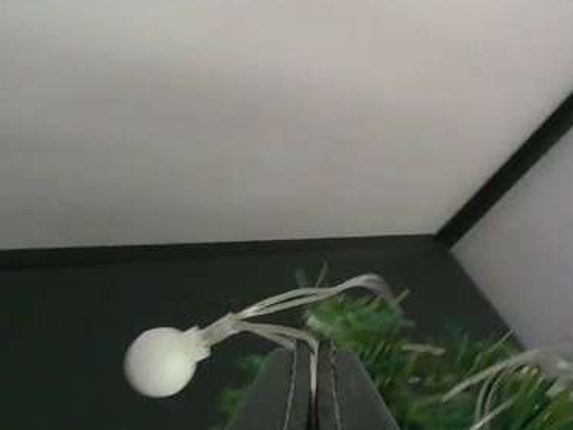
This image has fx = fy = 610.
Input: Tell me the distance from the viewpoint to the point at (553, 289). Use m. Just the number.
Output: 0.918
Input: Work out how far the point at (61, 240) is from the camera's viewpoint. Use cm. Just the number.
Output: 59.1
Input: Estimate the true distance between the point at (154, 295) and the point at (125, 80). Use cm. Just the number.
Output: 21.7
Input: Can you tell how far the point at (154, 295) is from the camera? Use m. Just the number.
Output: 0.595
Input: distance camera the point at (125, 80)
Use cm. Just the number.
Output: 47.5
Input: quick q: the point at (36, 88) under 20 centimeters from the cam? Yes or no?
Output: No
